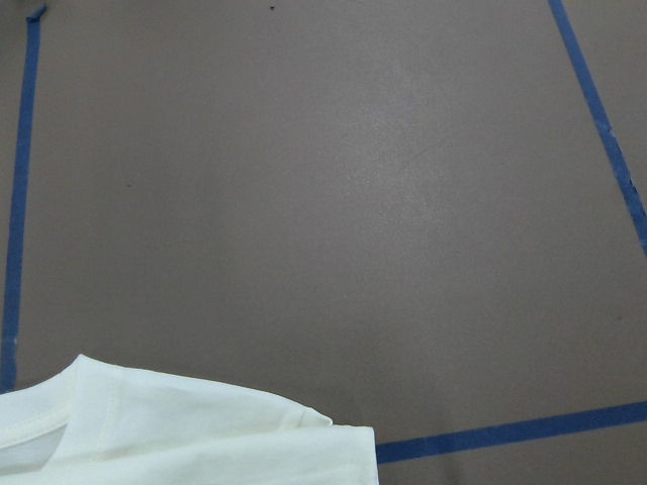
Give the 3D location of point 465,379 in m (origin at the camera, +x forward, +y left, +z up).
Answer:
(0.267, -0.080, -0.079)

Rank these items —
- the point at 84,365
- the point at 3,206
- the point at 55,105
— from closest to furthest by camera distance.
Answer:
the point at 84,365
the point at 3,206
the point at 55,105

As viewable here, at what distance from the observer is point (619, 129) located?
31.8cm

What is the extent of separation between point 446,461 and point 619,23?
336mm

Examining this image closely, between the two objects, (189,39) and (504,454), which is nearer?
(504,454)

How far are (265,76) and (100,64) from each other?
0.125m

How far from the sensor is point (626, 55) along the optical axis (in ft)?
1.110

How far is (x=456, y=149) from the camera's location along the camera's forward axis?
317 millimetres

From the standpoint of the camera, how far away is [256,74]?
0.342m

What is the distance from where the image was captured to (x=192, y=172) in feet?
1.039

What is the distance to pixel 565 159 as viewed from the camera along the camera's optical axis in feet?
1.023

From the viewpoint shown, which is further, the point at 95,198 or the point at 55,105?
the point at 55,105

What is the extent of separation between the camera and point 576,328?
275 mm

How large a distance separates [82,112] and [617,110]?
0.377 meters

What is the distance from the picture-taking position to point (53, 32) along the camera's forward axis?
0.361 metres

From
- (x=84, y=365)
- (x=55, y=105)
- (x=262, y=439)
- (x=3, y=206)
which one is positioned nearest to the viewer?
(x=262, y=439)

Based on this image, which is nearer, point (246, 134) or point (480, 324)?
point (480, 324)

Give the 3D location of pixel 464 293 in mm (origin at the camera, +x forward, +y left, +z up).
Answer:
(284, -85, -32)

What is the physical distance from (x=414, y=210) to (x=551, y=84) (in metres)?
0.141

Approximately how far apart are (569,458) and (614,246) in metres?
0.130

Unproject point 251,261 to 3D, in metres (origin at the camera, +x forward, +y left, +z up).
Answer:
(0.294, 0.046, -0.013)

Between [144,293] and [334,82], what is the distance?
195 mm

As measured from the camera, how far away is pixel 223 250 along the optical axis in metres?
0.296
